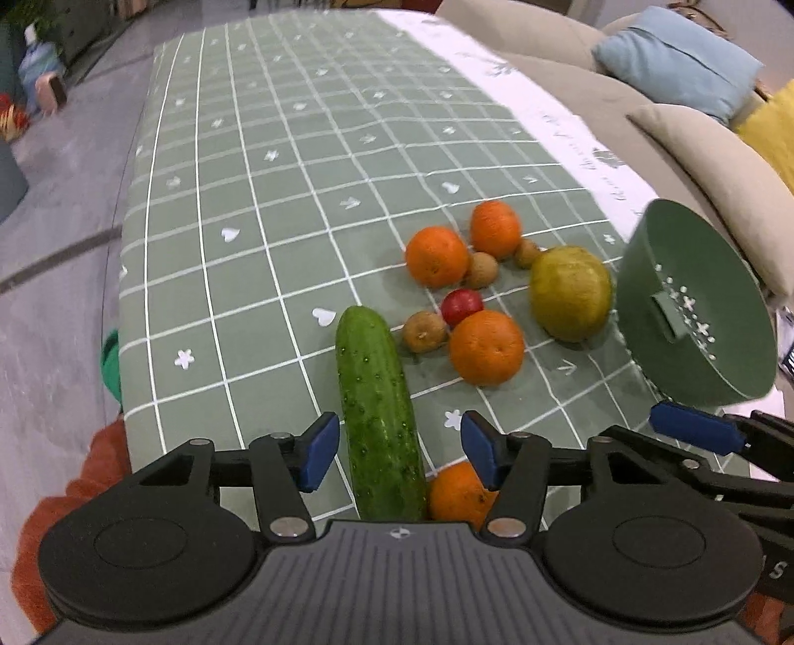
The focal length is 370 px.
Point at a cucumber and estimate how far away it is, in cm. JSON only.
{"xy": [387, 471], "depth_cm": 16.8}
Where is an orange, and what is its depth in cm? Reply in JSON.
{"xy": [486, 346], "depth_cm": 20.5}
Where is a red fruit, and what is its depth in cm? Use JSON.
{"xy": [461, 303], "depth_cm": 23.6}
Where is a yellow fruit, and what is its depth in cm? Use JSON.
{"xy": [569, 281], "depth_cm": 22.3}
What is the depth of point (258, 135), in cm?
32.5
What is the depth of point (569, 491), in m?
0.203
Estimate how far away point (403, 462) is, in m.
0.172
